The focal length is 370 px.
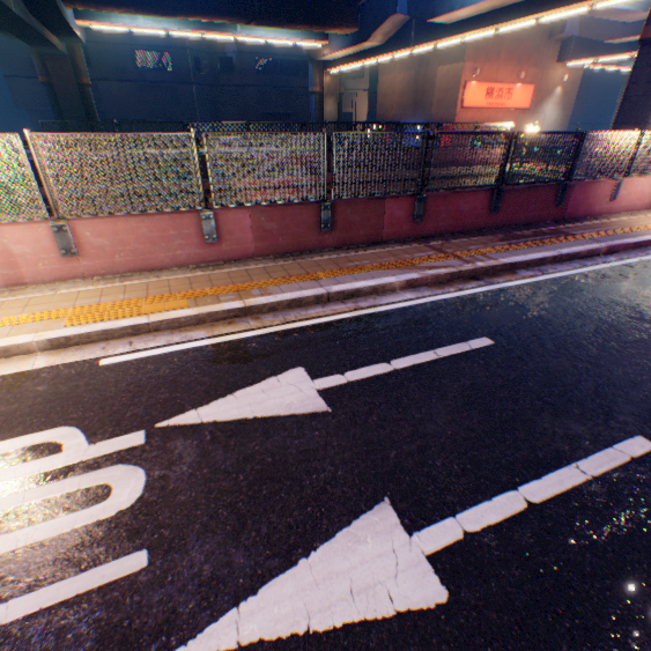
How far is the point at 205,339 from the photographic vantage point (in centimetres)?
527

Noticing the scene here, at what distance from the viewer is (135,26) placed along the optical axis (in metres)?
26.2

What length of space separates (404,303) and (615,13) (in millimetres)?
27822

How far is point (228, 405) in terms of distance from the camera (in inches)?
158

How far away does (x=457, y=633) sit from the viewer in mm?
2157

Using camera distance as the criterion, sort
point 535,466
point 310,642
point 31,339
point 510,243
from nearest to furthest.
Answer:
point 310,642, point 535,466, point 31,339, point 510,243

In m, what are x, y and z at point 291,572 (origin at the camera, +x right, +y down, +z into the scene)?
(-0.23, 1.71, 2.47)

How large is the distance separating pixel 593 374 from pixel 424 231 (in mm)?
5408

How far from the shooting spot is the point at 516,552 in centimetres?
259

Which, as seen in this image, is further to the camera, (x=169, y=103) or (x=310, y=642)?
(x=169, y=103)

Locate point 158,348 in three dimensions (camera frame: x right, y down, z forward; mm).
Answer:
(-2265, 329, 5058)

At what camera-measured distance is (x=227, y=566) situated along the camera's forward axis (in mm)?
2518

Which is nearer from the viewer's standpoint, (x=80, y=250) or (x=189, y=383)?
(x=189, y=383)

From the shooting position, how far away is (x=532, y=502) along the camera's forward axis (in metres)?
2.94

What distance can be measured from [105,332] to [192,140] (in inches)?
134

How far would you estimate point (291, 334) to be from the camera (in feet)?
17.7

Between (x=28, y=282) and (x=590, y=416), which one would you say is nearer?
(x=590, y=416)

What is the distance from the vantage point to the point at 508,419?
3813 millimetres

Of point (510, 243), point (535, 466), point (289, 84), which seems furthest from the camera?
point (289, 84)

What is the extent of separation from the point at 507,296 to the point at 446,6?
65.0ft

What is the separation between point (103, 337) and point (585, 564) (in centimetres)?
576

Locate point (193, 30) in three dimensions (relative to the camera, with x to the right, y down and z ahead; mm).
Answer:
(-9366, -20881, 27498)

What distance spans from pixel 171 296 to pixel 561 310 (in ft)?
21.0
